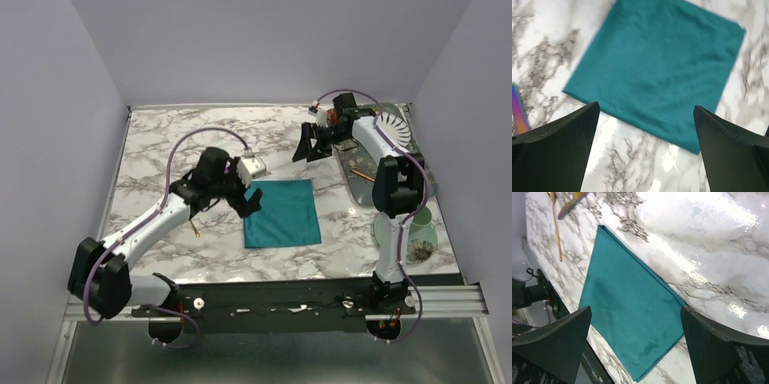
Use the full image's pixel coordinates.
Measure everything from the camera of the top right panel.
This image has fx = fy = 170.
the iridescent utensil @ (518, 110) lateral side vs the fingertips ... left
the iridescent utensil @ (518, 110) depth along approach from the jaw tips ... 7.0 cm
